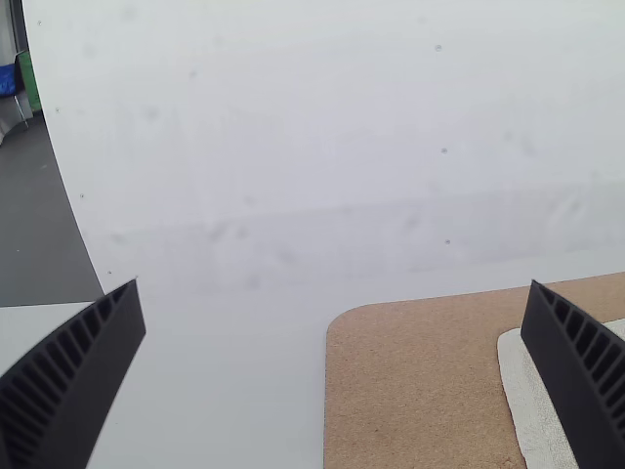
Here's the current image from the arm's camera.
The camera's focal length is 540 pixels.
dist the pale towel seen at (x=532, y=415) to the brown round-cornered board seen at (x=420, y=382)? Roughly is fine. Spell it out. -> nine centimetres
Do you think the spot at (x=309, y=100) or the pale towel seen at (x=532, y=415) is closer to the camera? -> the pale towel seen at (x=532, y=415)
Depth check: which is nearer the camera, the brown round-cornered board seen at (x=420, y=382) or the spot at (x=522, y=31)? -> the brown round-cornered board seen at (x=420, y=382)
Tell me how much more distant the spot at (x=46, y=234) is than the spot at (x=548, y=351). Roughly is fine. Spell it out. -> two hundred fourteen centimetres
